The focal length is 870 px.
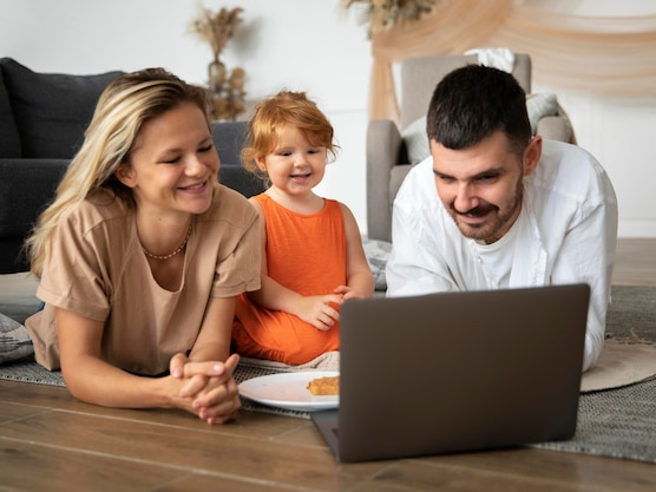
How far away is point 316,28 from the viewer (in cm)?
600

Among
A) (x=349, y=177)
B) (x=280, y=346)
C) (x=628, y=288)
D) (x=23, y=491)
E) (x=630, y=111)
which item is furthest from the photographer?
(x=349, y=177)

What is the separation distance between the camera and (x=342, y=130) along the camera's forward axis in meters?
6.02

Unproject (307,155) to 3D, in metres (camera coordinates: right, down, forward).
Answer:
(-0.05, -0.22, 2.13)

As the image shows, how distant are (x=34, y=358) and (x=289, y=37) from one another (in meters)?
4.41

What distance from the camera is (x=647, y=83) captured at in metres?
4.88

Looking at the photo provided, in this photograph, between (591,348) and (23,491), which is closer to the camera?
(23,491)

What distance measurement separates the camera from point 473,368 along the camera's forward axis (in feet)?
4.04

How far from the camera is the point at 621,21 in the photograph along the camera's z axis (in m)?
4.90

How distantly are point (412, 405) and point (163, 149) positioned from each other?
72cm

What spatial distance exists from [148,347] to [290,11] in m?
4.67

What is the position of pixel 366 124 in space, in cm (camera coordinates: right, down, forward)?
(26, -82, 591)

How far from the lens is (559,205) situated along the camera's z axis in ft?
5.66

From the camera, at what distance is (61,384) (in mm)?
1807

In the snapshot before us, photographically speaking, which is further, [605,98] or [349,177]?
[349,177]

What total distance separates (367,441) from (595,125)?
4372 millimetres

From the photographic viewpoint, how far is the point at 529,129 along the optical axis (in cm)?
161

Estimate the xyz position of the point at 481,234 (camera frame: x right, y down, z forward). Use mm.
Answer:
(287, -22, 1630)

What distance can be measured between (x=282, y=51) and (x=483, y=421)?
5.18 m

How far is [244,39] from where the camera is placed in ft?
20.6

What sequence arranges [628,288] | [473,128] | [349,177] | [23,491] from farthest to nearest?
[349,177]
[628,288]
[473,128]
[23,491]

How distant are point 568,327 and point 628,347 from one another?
86 cm

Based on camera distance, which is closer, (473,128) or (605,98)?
(473,128)
